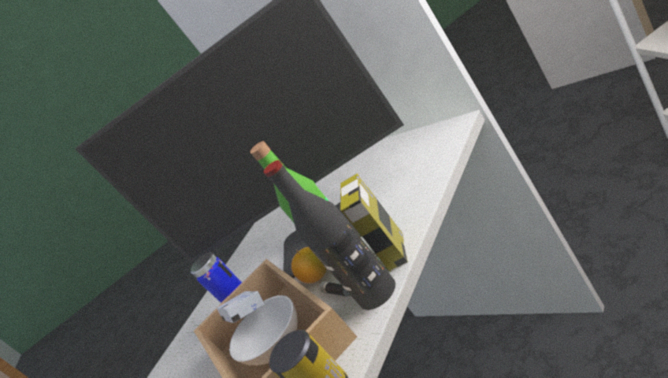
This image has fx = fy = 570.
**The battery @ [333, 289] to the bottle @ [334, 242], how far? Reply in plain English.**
That's roughly 7.1 in.

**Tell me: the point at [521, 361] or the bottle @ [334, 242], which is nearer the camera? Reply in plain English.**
The bottle @ [334, 242], by the look of it.

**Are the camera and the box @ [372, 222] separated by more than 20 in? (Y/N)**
Y

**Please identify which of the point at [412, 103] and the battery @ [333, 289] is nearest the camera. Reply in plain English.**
Closer: the battery @ [333, 289]

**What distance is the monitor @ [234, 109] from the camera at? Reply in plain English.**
It's roughly 43.1 in from the lens.

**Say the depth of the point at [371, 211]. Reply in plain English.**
Close to 37.8 in.

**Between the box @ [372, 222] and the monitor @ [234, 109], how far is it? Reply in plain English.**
Just about 14.2 in.

